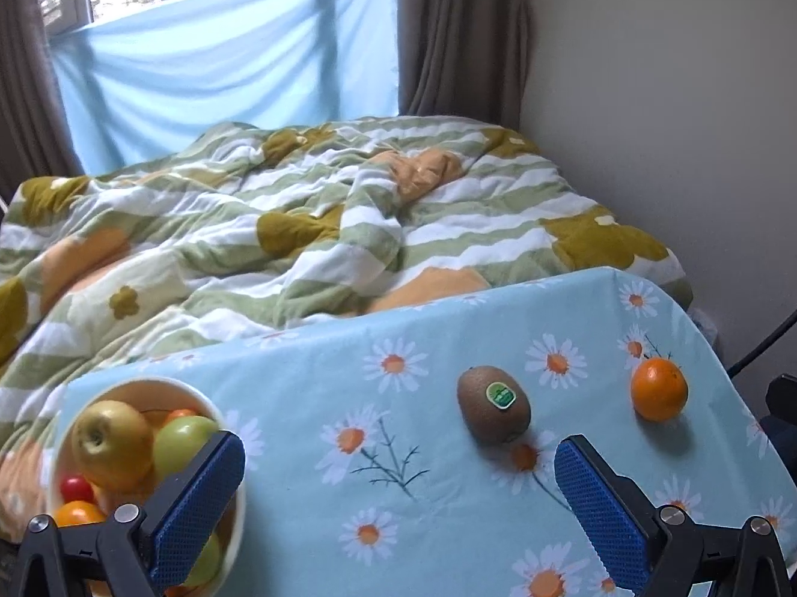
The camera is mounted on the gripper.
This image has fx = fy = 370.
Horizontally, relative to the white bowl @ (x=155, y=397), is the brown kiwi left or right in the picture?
right
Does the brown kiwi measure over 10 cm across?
nope
